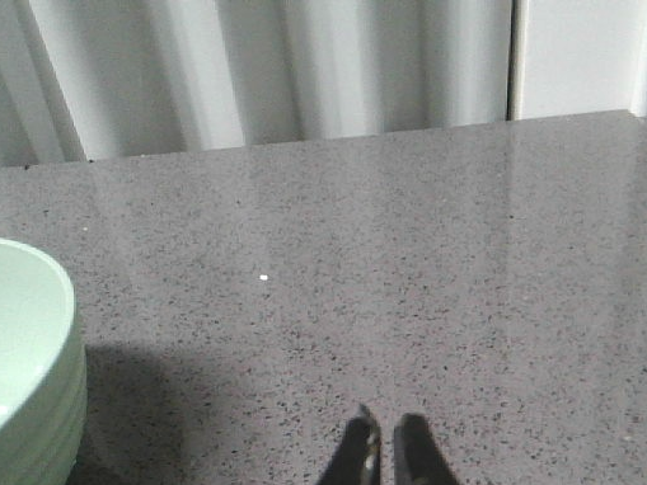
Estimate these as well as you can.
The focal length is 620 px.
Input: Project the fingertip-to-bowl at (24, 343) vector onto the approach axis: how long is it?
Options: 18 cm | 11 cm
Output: 18 cm
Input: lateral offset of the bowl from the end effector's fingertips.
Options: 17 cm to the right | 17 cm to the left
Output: 17 cm to the left
